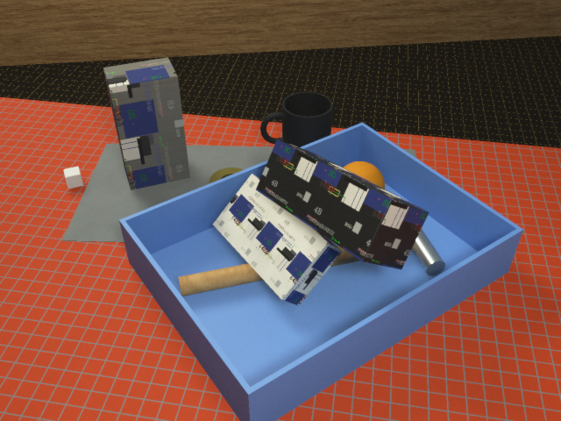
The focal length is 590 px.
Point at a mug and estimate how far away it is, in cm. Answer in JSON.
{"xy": [301, 125], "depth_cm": 91.7}
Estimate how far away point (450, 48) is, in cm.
327.2
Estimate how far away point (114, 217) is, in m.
0.85
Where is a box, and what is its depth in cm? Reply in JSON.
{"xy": [148, 121], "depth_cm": 84.0}
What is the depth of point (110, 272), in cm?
77.2
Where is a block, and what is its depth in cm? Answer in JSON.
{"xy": [73, 177], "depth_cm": 89.5}
